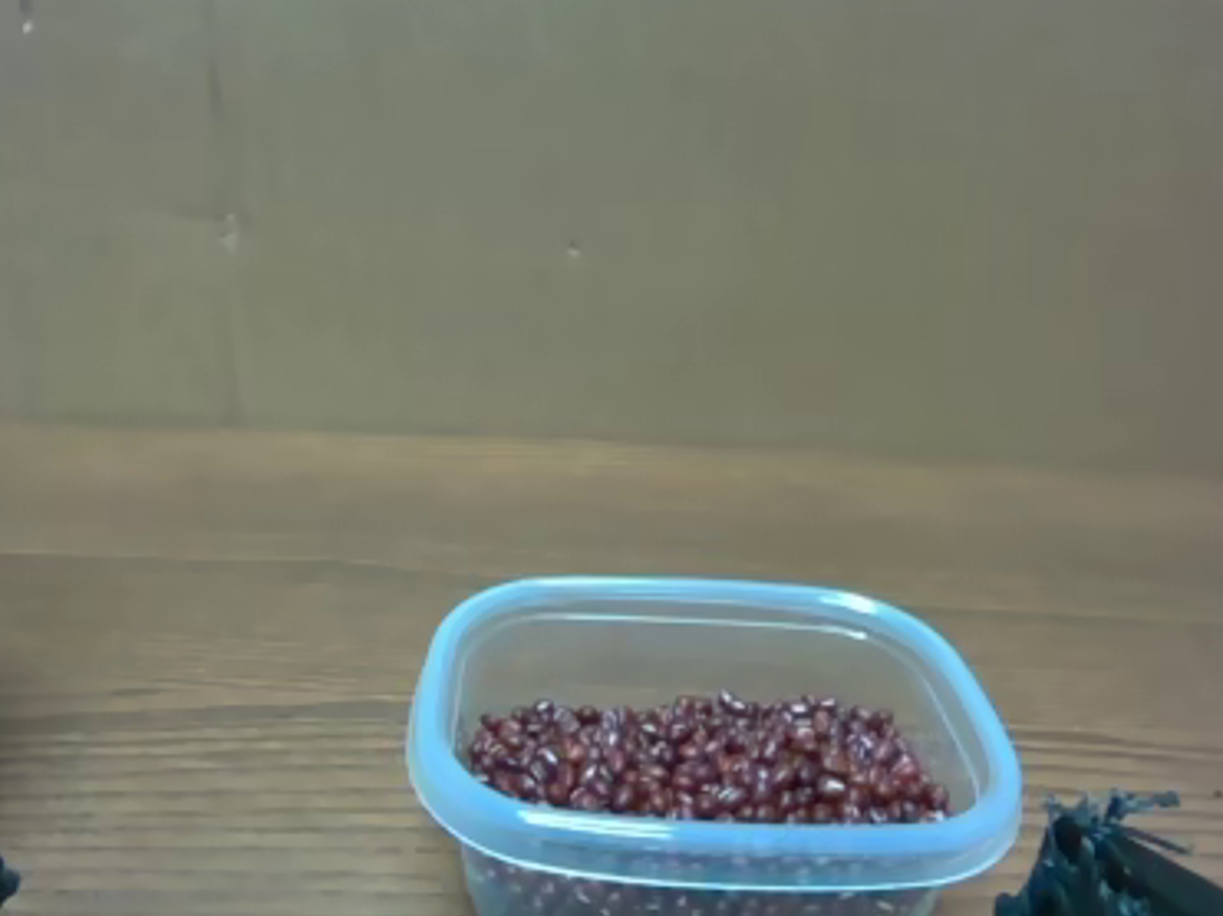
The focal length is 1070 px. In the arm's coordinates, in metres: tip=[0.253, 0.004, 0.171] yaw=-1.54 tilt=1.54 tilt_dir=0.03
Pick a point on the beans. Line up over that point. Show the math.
Beans: at (703, 759)
Spot straight below the gripper: below the picture
Gap right in the picture ≈ 0.059 m
Gap up in the picture ≈ 0.172 m
Picture right, in the arm's axes = (cos(yaw), sin(yaw)) = (cos(-1.54), sin(-1.54)) = (0.031, -1.000)
Picture up, in the arm's axes = (-sin(yaw), cos(yaw)) = (1.000, 0.031)
Move = gap right · picture right + gap up · picture up = 0.059 · (0.031, -1.000) + 0.172 · (1.000, 0.031) = (0.174, -0.054) m
Goal = tip + move = (0.253, 0.004) + (0.174, -0.054) = (0.427, -0.050) m
Length of the move = √(0.174² + (-0.054)²) = 0.182 m
Already lined up (within 0.02 m)? 0.182 ≥ 0.02, so no
